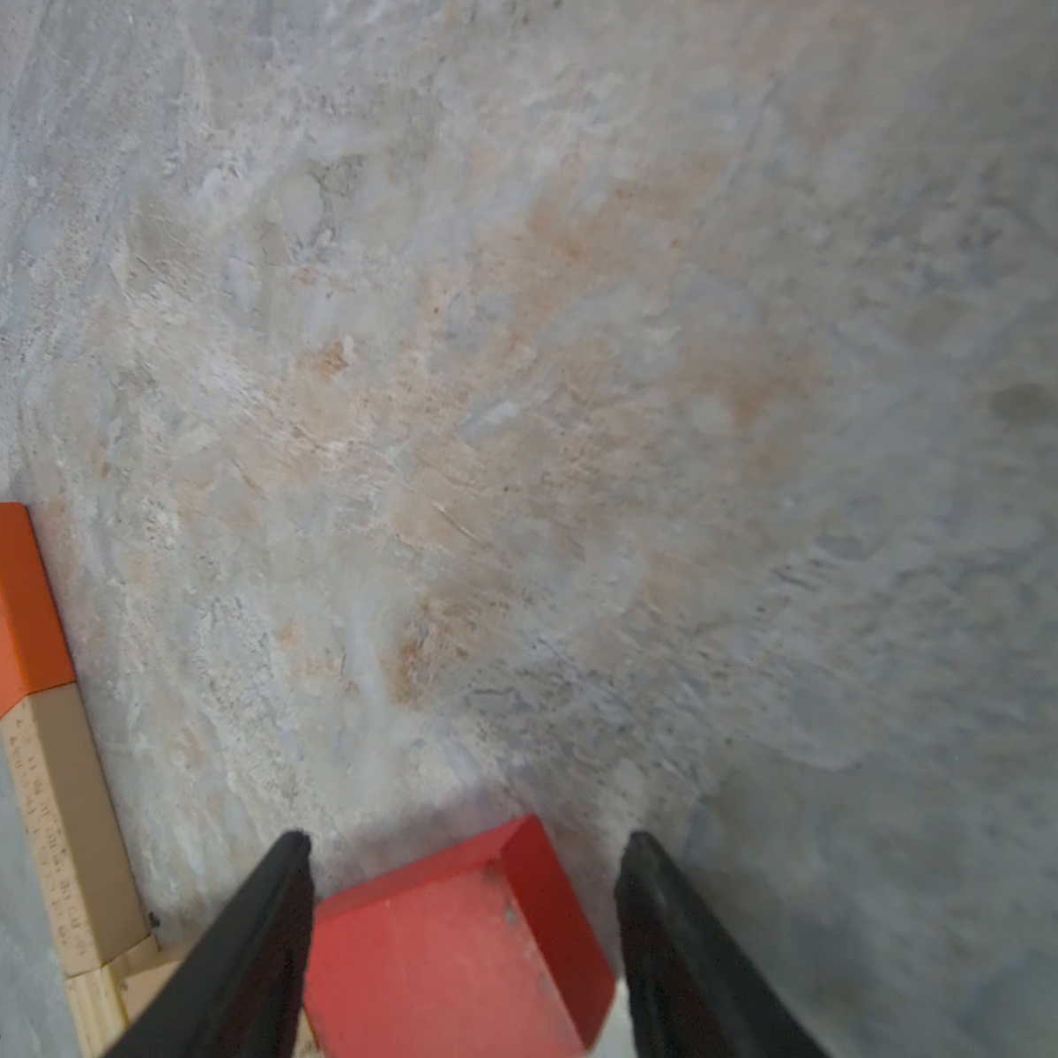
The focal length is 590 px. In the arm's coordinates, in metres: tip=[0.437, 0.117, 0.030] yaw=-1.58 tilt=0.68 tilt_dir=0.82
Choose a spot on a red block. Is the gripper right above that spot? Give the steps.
Red block: at (458, 960)
Going straight down, the gripper lands at: (483, 857)
Offset right in the image ≈ -0.005 m
Offset up in the image ≈ -0.018 m
Image right, in the arm's axes = (cos(yaw), sin(yaw)) = (cos(-1.58), sin(-1.58)) = (-0.009, -1.000)
Image up, in the arm's axes = (-sin(yaw), cos(yaw)) = (1.000, -0.009)
Move = offset right × image right + offset up × image up = -0.005 × (-0.009, -1.000) + (-0.018) × (1.000, -0.009) = (-0.018, 0.005) m
Goal = tip + move = (0.437, 0.117) + (-0.018, 0.005) = (0.419, 0.122) m
Distance to move = √((-0.018)² + 0.005²) = 0.019 m
Lined up (within 0.02 m)? 0.019 < 0.02, so yes
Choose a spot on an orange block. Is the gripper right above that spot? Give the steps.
Orange block: at (0, 578)
Going straight down, the gripper lands at: (483, 857)
Offset right in the image ≈ -0.171 m
Offset up in the image ≈ 0.033 m
Image right, in the arm's axes = (cos(yaw), sin(yaw)) = (cos(-1.58), sin(-1.58)) = (-0.009, -1.000)
Image up, in the arm's axes = (-sin(yaw), cos(yaw)) = (1.000, -0.009)
Move = offset right × image right + offset up × image up = -0.171 × (-0.009, -1.000) + 0.033 × (1.000, -0.009) = (0.035, 0.171) m
Goal = tip + move = (0.437, 0.117) + (0.035, 0.171) = (0.472, 0.288) m
Distance to move = √(0.035² + 0.171²) = 0.175 m
Lined up (within 0.02 m)? 0.175 ≥ 0.02, so no
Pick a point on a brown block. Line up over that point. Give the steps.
Brown block: at (88, 887)
Going straight down, the gripper lands at: (483, 857)
Offset right in the image ≈ -0.130 m
Offset up in the image ≈ -0.047 m
Image right, in the arm's axes = (cos(yaw), sin(yaw)) = (cos(-1.58), sin(-1.58)) = (-0.009, -1.000)
Image up, in the arm's axes = (-sin(yaw), cos(yaw)) = (1.000, -0.009)
Move = offset right × image right + offset up × image up = -0.130 × (-0.009, -1.000) + (-0.047) × (1.000, -0.009) = (-0.046, 0.130) m
Goal = tip + move = (0.437, 0.117) + (-0.046, 0.130) = (0.391, 0.247) m
Distance to move = √((-0.046)² + 0.130²) = 0.138 m
Lined up already (within 0.02 m)? 0.138 ≥ 0.02, so no
